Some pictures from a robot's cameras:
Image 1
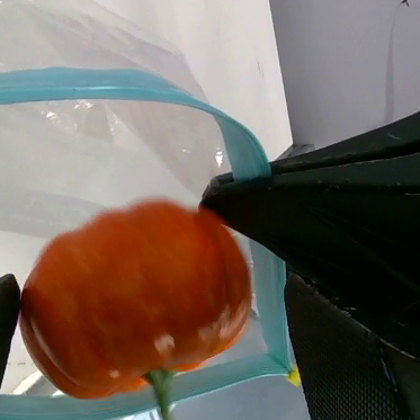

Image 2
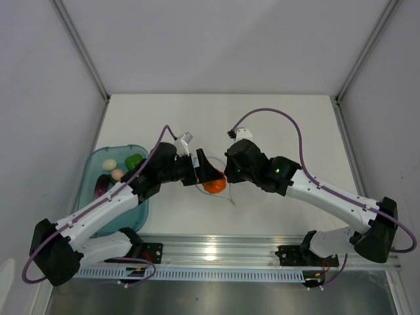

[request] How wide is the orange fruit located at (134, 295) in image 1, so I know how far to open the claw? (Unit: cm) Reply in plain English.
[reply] About 5.4 centimetres, judging by the image.
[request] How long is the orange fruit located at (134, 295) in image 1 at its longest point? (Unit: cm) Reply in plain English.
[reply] It measures roughly 7.6 centimetres.
